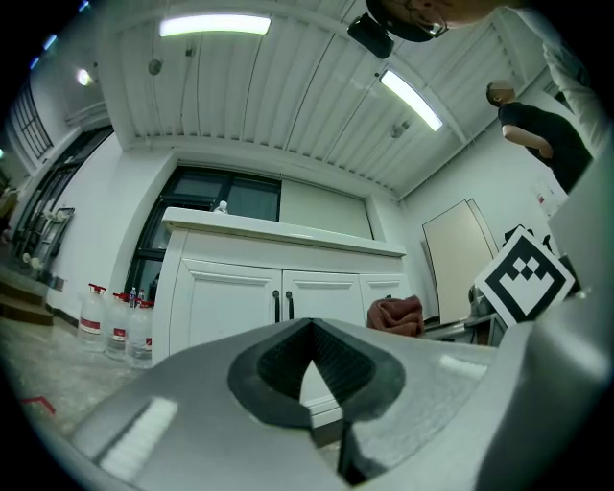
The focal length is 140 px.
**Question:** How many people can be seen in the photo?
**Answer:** Two people

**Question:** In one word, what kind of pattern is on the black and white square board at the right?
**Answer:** Checkered

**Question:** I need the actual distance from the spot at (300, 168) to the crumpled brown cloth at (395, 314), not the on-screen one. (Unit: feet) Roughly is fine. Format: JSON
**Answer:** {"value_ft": 8}

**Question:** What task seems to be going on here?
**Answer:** Unclear; the gripper isn't holding anything

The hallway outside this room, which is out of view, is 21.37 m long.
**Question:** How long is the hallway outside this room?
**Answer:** 21.37 m

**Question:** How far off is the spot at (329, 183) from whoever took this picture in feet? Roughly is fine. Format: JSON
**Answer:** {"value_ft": 8}

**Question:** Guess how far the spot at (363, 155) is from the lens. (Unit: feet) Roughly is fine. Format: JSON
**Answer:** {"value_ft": 7}

